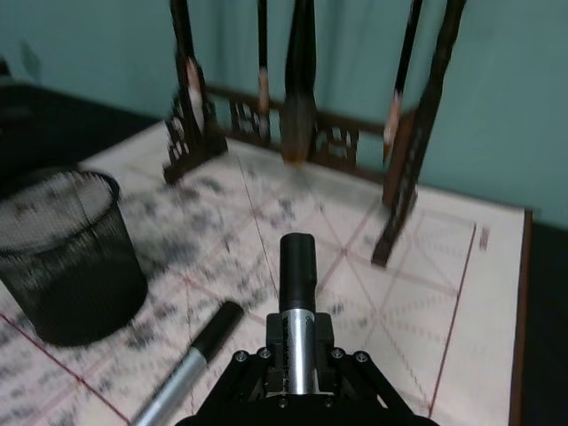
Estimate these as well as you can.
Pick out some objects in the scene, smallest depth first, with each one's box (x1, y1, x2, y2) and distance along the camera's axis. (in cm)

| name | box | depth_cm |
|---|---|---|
| black mesh pen holder | [0, 170, 147, 346] | 20.7 |
| calligraphy brush | [383, 0, 422, 164] | 27.5 |
| calligraphy brush | [280, 0, 317, 164] | 29.4 |
| calligraphy brush | [257, 0, 270, 140] | 32.1 |
| wooden brush stand | [164, 0, 466, 266] | 32.3 |

